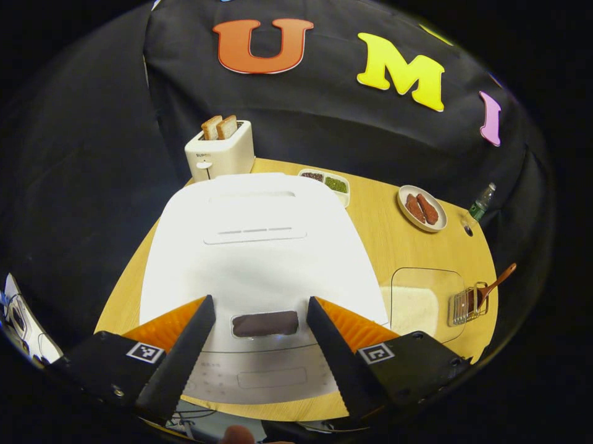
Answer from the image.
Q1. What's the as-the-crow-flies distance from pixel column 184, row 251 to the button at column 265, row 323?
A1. roughly 11.0 centimeters

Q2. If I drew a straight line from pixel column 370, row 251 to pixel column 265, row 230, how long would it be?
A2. roughly 30.8 centimeters

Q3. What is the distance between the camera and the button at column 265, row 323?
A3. roughly 13.8 centimeters

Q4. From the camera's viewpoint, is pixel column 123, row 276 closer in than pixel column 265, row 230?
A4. no

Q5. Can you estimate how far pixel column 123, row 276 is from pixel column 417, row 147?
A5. roughly 100.4 centimeters

